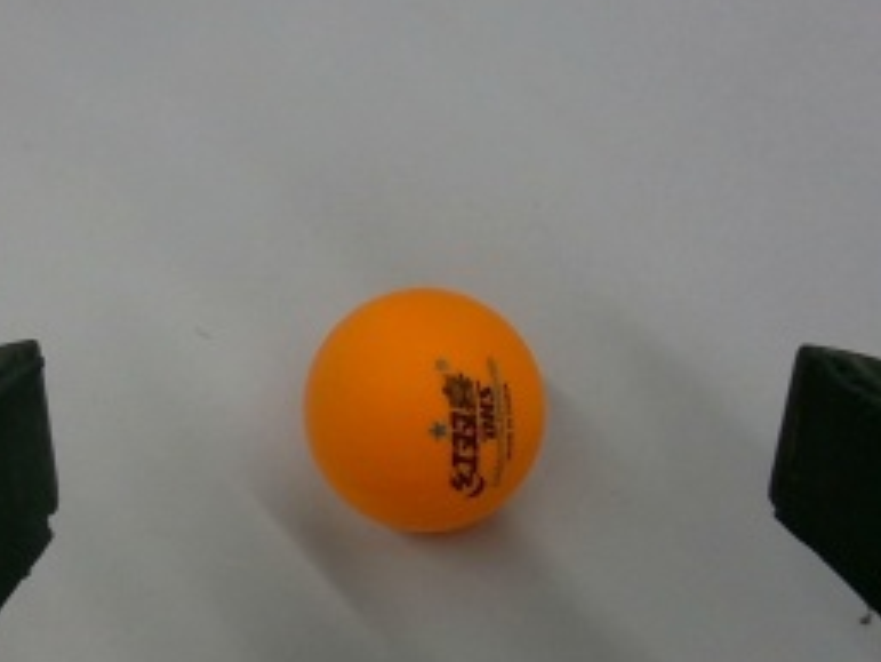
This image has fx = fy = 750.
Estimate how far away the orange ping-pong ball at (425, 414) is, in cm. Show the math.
Physical size: about 3.8 cm
Edge pixels: (425, 289), (425, 533)
Size in pixels = 533 - 289 = 244 px
Distance = focal length * physical size / size in pixels = 750 * 3.8 / 244 = 11.7 cm
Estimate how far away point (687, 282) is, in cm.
16.0
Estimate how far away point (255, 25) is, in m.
0.19
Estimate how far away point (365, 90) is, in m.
0.18
